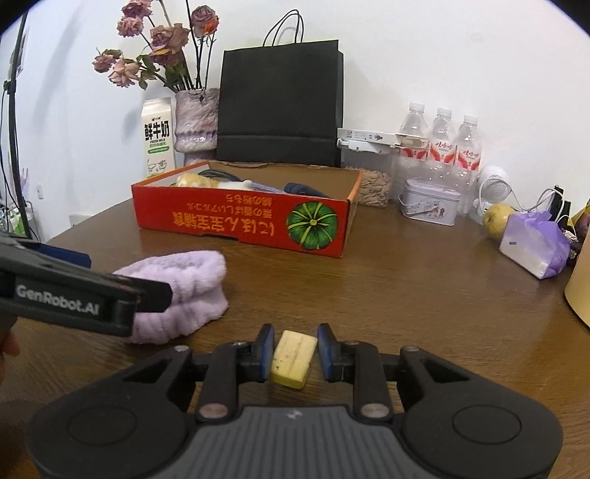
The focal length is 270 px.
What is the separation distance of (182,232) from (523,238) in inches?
19.99

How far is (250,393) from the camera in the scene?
0.518 feet

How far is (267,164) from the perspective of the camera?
0.507 metres

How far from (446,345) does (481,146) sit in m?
0.470

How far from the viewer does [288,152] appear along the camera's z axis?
0.494 metres

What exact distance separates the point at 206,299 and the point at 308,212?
5.93 inches

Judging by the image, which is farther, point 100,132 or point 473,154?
point 100,132

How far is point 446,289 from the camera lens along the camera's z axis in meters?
0.266

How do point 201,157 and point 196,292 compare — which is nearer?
point 196,292

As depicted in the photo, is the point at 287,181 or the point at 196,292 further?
the point at 287,181

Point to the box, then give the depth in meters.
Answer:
(239, 221), 0.327 meters

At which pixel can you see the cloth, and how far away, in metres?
(184, 291), 0.181 metres

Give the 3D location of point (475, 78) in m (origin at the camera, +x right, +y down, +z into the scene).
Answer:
(0.388, -0.407, 0.391)

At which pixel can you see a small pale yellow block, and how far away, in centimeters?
(294, 357), 11.4 centimeters

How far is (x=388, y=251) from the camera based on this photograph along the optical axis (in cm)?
33.9

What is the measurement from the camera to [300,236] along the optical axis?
12.39 inches

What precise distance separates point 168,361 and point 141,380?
13 mm

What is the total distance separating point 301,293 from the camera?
0.256 meters

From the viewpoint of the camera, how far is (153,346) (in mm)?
186

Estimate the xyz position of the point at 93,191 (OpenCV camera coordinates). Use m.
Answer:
(-0.810, -0.298, 0.853)
